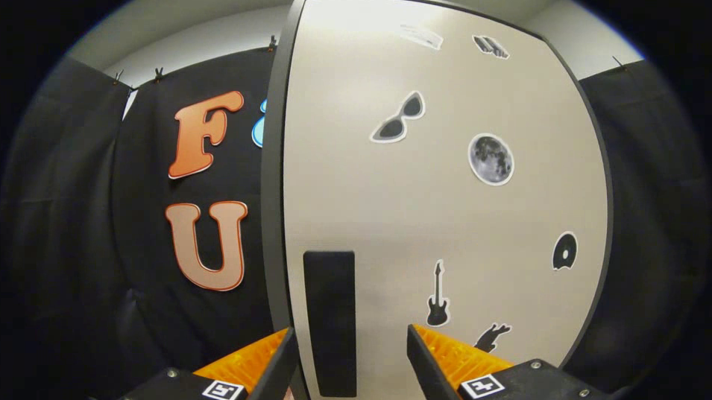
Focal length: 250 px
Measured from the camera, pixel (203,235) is 64 cm away.
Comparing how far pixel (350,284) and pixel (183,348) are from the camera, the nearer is pixel (350,284).
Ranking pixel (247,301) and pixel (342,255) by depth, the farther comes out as pixel (247,301).
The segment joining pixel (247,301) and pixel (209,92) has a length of 87 cm.
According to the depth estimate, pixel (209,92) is 69 cm from the camera.
